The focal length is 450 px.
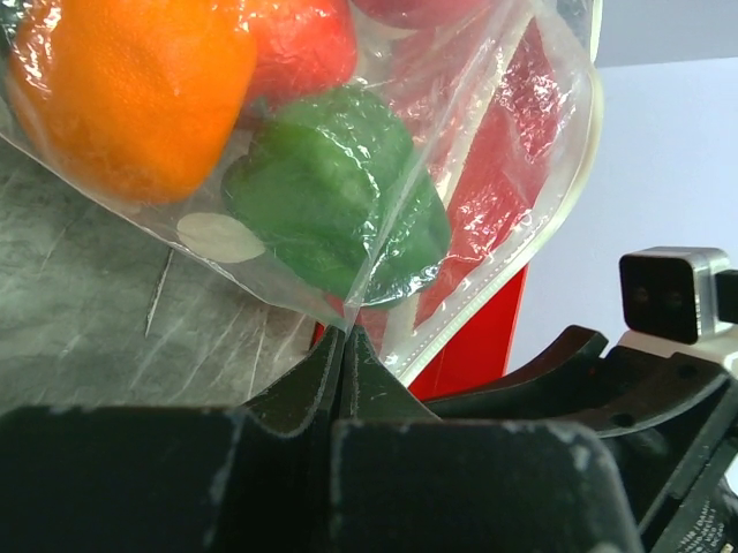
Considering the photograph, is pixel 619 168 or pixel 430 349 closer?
pixel 430 349

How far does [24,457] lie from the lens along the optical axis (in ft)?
0.102

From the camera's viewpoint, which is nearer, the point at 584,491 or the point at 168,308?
the point at 584,491

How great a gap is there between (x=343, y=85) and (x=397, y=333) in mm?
87

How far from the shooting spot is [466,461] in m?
0.031

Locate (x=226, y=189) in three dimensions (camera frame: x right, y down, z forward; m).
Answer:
(-0.049, -0.031, 0.155)

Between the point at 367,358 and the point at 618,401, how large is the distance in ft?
0.385

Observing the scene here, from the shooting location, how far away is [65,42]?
116mm

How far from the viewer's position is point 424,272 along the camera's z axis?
159 mm

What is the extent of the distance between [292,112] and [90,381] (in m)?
0.147

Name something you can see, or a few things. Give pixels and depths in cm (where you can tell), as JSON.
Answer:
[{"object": "pepper", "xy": [334, 196], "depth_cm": 14.5}, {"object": "zipper", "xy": [560, 218]}]

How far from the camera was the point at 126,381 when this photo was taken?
0.210 m

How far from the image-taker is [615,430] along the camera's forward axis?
15.9 centimetres

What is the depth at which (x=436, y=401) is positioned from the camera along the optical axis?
0.193 metres

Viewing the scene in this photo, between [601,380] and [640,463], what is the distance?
4.6 cm

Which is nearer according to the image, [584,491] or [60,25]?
[584,491]

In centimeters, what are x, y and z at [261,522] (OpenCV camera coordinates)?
(-1.1, 2.5, 4.6)

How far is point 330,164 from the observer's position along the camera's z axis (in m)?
0.144
